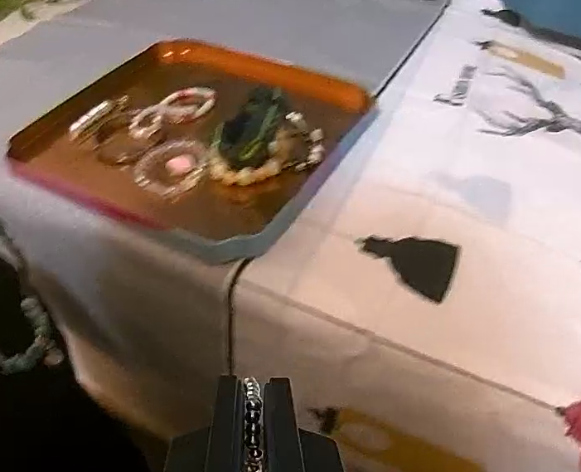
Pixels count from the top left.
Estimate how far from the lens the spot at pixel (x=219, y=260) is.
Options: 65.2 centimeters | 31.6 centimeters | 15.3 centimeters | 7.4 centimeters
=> 31.6 centimeters
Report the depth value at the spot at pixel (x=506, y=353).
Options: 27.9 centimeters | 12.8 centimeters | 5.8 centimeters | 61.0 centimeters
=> 27.9 centimeters
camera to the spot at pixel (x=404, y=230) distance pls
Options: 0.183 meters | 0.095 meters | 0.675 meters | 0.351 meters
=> 0.351 meters
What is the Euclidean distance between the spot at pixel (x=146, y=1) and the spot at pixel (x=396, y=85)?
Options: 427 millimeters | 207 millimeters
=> 427 millimeters
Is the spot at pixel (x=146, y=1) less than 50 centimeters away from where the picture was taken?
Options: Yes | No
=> No
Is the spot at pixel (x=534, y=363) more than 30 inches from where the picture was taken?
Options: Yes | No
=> No
